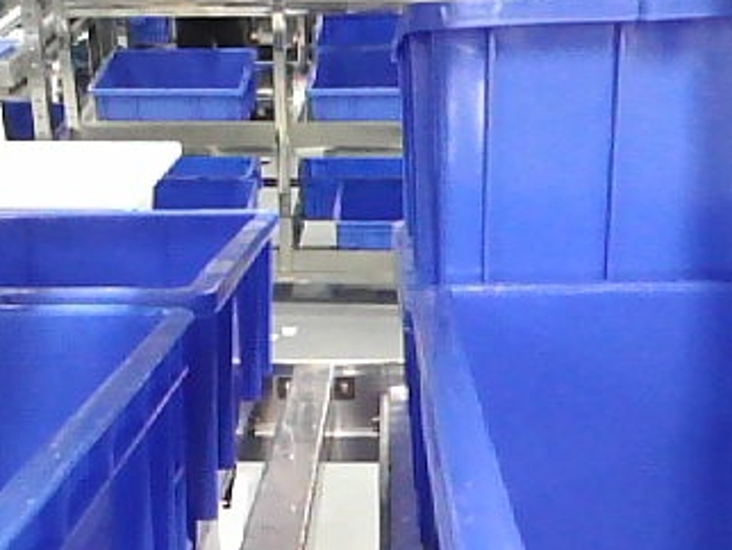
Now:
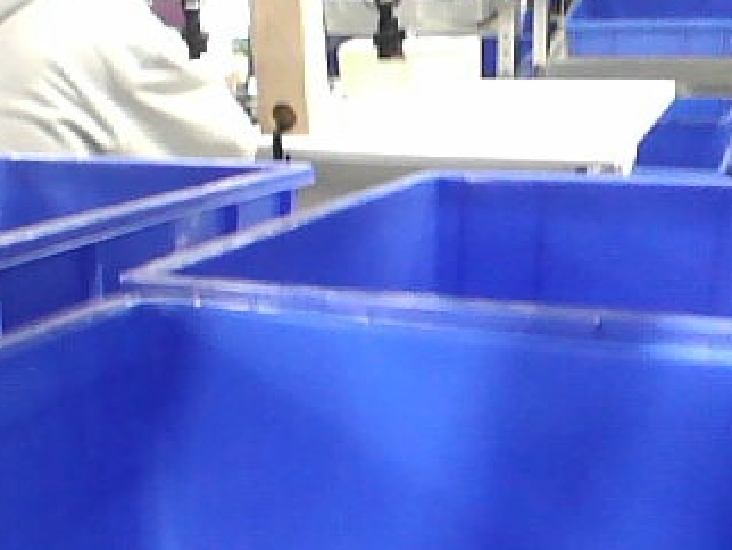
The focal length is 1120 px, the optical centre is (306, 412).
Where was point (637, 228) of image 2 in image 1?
[102, 250]
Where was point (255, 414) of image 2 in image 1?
out of view
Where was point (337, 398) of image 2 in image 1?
out of view
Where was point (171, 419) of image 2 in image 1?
out of view
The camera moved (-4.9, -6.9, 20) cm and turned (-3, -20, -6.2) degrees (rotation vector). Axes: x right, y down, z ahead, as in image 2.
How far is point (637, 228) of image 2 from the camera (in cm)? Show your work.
In image 1: (102, 250)
Lens distortion: small
Corrected for the turn = (102, 250) rotated by (3, 20, 6.2) degrees = (519, 189)
Disparity in x = 519 - 637 = -118 px
Pixels from centre = 519 - 306 = 213 px
Depth = (focal length * move right - pixels from centre * move ahead) / disparity = (1120 * (-4.9) - 213 * 20) / (-118) = (-5488 - 4260) / (-118) = -9748 / (-118) = 82.6 cm
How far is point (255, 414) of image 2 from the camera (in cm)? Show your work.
In image 1: out of view, so can't triangulate
Depth ~ 49.5 cm
